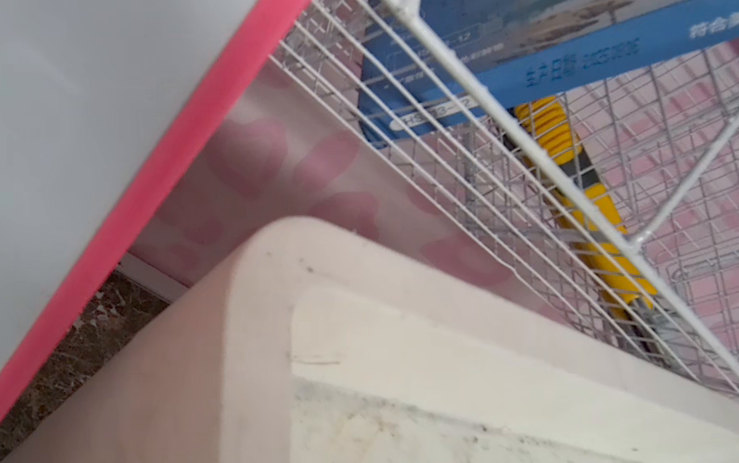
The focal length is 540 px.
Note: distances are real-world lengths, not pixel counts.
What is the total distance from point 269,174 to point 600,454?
0.789ft

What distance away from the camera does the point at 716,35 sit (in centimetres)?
17.5

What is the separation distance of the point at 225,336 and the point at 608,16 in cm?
14.5

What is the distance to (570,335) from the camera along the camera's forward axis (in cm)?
17.5

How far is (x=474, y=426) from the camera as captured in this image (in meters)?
0.184

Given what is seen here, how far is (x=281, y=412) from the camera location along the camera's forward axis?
8.6 cm

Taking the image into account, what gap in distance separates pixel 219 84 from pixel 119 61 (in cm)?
1.5

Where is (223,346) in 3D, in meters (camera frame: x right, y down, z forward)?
(-0.023, 0.017, 0.085)

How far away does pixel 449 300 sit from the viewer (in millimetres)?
138

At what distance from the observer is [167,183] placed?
8.1cm

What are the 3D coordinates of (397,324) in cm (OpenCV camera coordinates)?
(0.5, 2.0, 12.6)

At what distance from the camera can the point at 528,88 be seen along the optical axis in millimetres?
190

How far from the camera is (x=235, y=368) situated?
84mm

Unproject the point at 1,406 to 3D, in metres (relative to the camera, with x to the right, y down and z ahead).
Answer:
(-0.070, 0.031, 0.088)

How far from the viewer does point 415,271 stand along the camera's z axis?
132 millimetres
